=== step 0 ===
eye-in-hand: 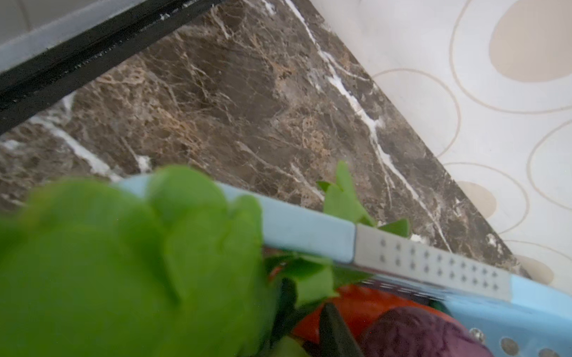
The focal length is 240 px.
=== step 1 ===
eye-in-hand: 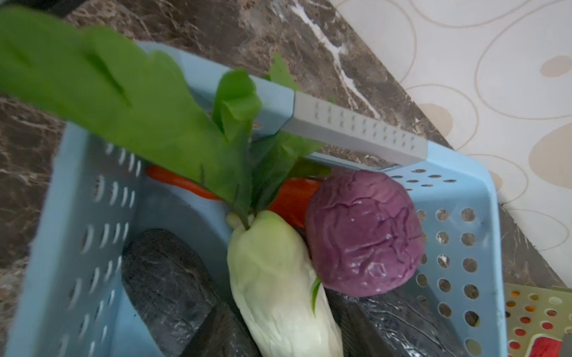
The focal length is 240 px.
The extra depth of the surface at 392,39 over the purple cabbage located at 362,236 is 14.1 cm.
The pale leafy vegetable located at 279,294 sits 10.2 cm from the camera.
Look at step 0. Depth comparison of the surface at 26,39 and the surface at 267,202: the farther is the surface at 26,39.
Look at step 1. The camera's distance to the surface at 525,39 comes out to 19.3 cm.
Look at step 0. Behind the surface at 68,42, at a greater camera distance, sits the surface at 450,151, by 6.9 cm.
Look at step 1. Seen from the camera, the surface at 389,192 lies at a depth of 10.4 cm.
